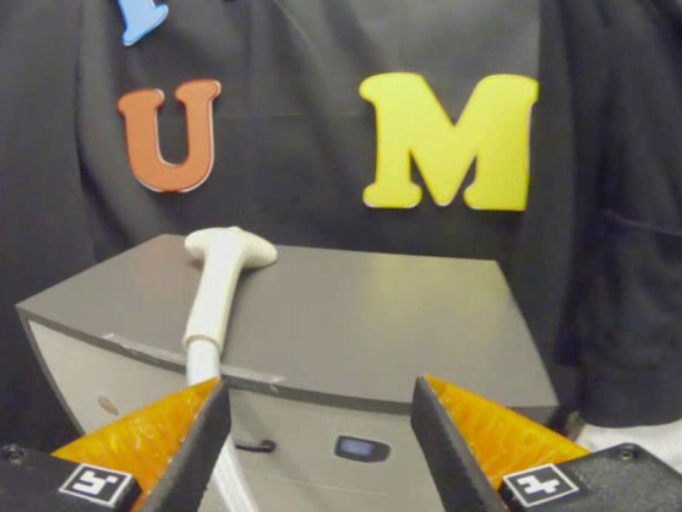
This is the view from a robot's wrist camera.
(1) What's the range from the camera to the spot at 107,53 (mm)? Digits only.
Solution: 749
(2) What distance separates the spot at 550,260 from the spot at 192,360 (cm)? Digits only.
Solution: 32.7
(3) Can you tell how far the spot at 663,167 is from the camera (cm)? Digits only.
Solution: 24.4
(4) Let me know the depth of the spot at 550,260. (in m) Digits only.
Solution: 0.340
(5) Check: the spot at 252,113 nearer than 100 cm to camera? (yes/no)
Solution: yes
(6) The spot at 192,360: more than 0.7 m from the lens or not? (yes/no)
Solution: no
